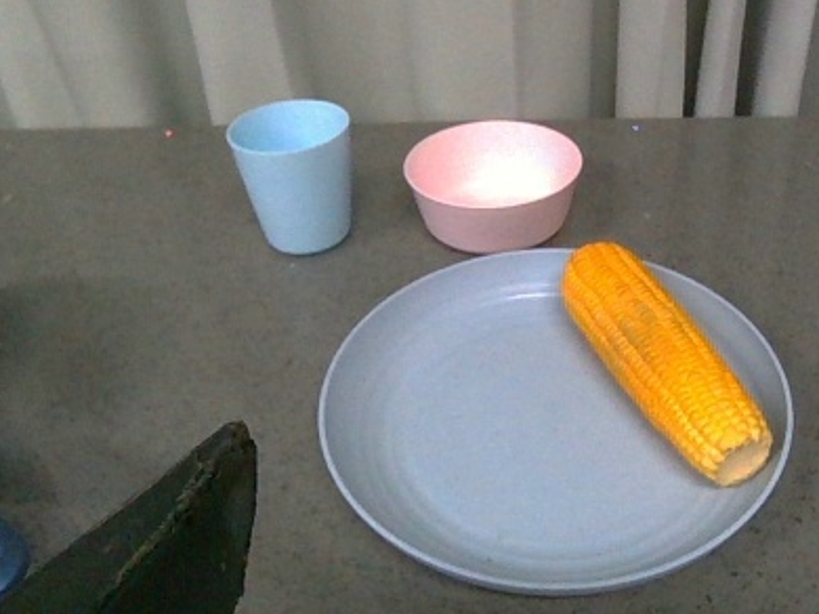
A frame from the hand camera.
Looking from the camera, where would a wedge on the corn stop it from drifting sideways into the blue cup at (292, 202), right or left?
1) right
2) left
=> 2
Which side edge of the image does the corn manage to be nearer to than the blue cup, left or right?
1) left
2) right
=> 2
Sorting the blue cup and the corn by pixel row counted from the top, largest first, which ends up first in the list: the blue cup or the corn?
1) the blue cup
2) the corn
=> 2
